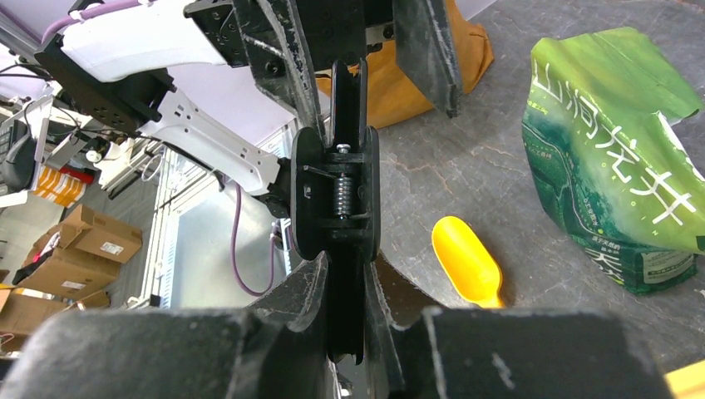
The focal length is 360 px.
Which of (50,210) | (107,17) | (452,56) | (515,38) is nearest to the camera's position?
(452,56)

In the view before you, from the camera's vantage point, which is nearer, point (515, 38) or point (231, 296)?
point (515, 38)

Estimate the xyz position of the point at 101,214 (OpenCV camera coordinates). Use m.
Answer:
(-1.904, 0.111, 2.704)

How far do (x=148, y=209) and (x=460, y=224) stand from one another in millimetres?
3144

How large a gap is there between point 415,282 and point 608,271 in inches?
9.38

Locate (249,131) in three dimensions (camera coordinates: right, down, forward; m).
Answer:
(-0.257, -0.174, 0.909)

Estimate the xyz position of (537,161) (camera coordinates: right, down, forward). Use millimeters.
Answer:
(210, -43, 401)

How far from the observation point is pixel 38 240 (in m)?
2.78

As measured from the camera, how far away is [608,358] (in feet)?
0.10

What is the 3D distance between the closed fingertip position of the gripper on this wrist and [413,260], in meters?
0.41

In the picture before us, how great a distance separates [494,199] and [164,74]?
1.570ft

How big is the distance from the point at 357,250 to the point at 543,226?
1.406 ft

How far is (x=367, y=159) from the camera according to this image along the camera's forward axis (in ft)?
0.38

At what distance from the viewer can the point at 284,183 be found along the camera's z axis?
0.60 meters

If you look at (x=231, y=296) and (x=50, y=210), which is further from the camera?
(x=50, y=210)

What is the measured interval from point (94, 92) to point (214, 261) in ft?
1.62

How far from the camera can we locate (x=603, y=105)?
0.29m

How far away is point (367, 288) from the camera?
0.09 metres

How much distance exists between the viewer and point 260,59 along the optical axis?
0.17 meters

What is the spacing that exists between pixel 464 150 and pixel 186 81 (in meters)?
0.60

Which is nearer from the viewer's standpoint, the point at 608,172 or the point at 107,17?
the point at 608,172

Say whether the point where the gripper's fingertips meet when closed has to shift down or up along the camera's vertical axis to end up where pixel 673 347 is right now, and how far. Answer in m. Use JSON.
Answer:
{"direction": "down", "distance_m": 0.127}

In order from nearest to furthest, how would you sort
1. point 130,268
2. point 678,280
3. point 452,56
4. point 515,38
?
1. point 452,56
2. point 678,280
3. point 515,38
4. point 130,268

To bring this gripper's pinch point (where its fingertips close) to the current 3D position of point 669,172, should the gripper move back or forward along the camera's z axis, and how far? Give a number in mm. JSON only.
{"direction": "forward", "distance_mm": 102}

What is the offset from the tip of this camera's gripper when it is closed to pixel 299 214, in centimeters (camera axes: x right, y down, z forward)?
(-1.4, -1.3, -3.5)

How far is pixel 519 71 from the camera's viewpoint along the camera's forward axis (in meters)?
0.60

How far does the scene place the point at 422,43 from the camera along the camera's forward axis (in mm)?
140
